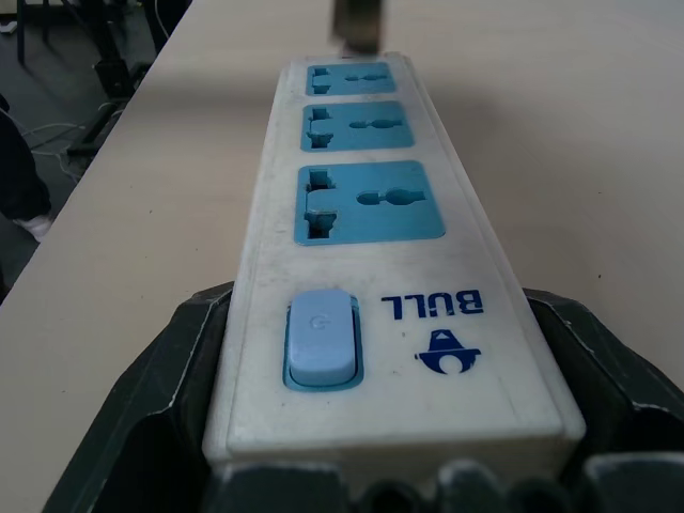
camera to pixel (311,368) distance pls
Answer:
The depth is 2.5in.
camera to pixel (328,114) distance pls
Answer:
The depth is 5.0in.
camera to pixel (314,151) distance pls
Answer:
The depth is 4.4in.
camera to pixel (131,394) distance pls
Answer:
The depth is 2.4in.
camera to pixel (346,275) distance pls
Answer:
The depth is 3.1in.
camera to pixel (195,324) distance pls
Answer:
The depth is 2.8in.
